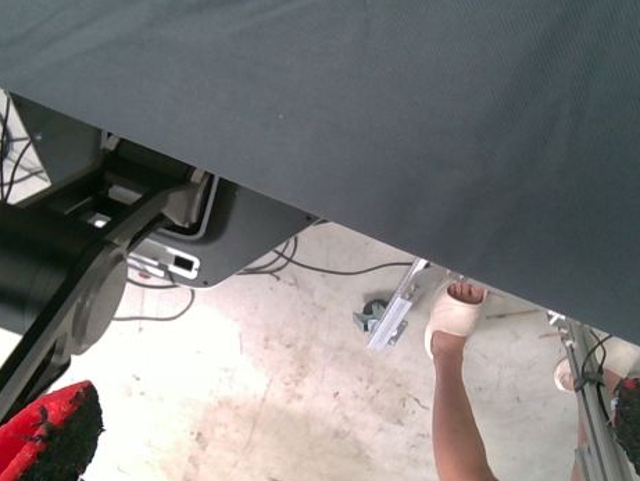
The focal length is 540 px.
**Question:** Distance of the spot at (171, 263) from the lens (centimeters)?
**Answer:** 96.6 cm

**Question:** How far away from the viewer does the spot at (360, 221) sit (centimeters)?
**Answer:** 24.9 cm

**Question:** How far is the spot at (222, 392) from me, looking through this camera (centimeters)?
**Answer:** 146.9 cm

